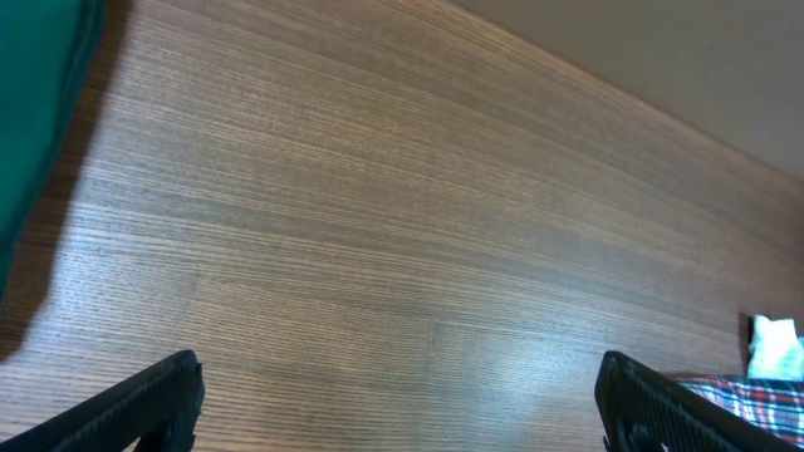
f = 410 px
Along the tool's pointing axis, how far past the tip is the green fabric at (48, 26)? 0.160 m
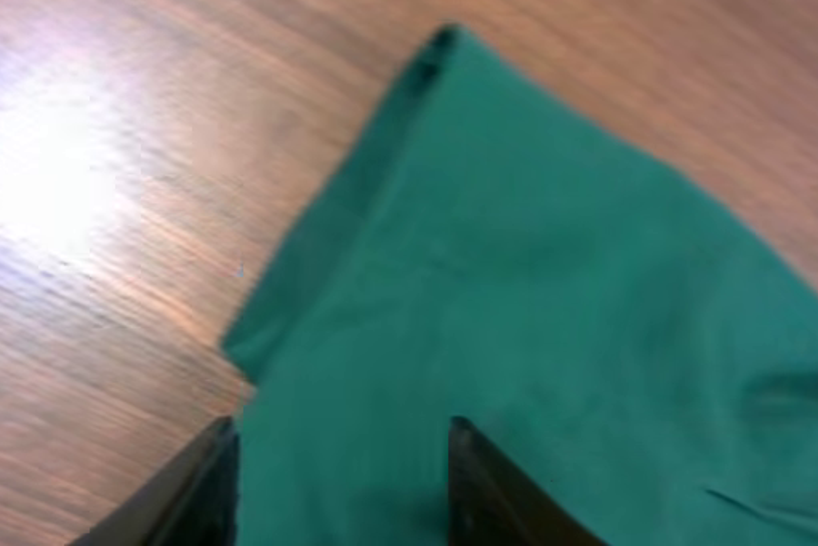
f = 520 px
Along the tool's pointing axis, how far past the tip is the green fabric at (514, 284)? 0.115 m
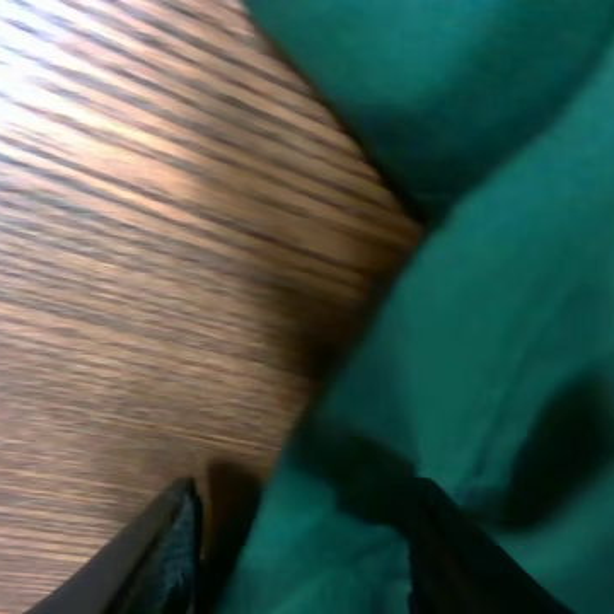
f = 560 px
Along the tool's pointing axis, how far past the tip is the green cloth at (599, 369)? 0.033 m
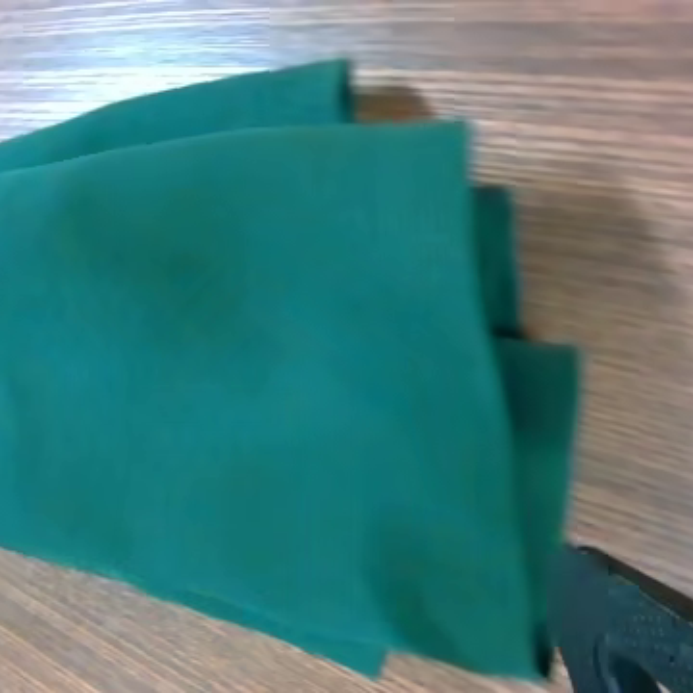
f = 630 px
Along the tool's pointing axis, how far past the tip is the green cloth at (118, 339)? 0.099 m
